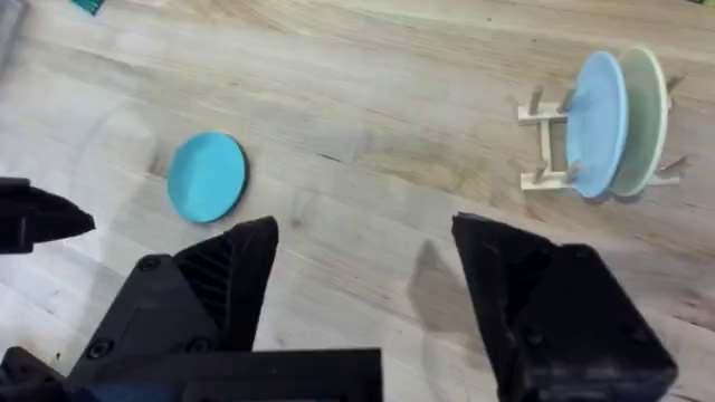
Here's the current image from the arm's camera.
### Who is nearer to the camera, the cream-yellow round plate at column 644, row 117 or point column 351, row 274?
The cream-yellow round plate at column 644, row 117

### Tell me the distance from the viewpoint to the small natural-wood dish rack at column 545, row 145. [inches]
15.4 inches

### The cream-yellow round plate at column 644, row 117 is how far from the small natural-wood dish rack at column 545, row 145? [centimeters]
10.3 centimeters

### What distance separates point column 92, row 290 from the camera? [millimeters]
544 millimeters

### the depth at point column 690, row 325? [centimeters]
33.7 centimeters

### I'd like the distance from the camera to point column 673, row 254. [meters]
0.350 meters

